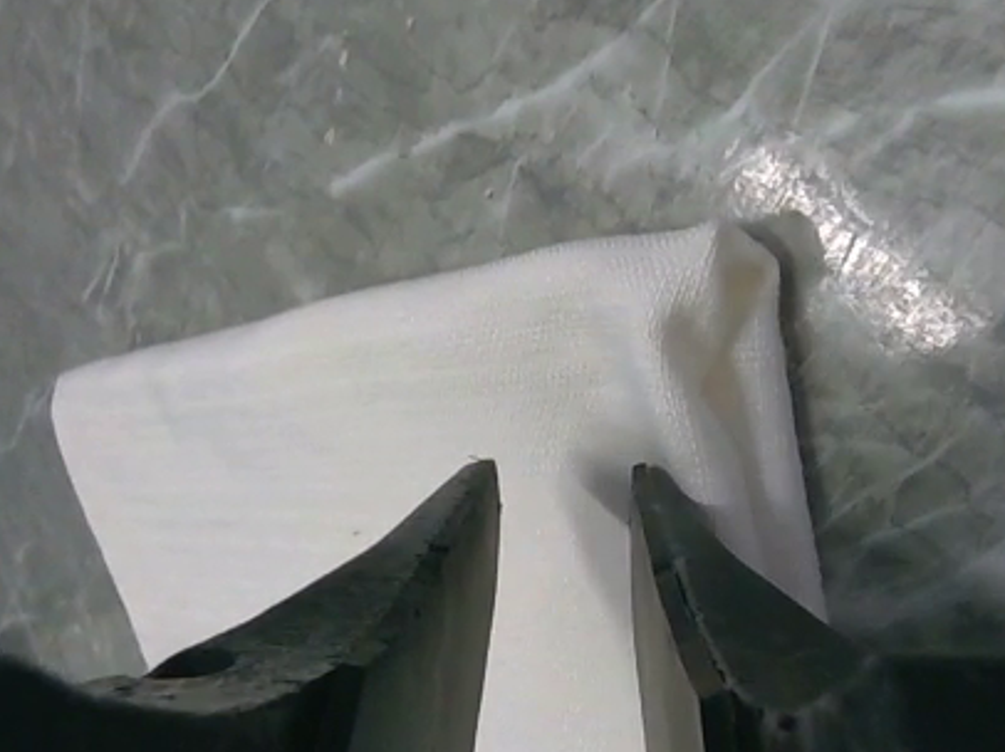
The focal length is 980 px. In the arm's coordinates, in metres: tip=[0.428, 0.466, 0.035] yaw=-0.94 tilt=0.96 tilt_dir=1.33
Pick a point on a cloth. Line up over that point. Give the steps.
Cloth: at (238, 461)
Going straight down, the gripper lands at: (599, 478)
Offset right in the image: about -0.119 m
Offset up in the image: about -0.020 m
Image right, in the arm's axes = (cos(yaw), sin(yaw)) = (cos(-0.94), sin(-0.94)) = (0.590, -0.808)
Image up, in the arm's axes = (-sin(yaw), cos(yaw)) = (0.808, 0.590)
Move = offset right * image right + offset up * image up = -0.119 * (0.590, -0.808) + (-0.020) * (0.808, 0.590) = (-0.086, 0.084) m
New position = tip + move = (0.428, 0.466) + (-0.086, 0.084) = (0.342, 0.550) m
Distance to move = sqrt((-0.086)^2 + 0.084^2) = 0.120 m
Lined up before the move (within 0.02 m)? 0.120 >= 0.02, so no
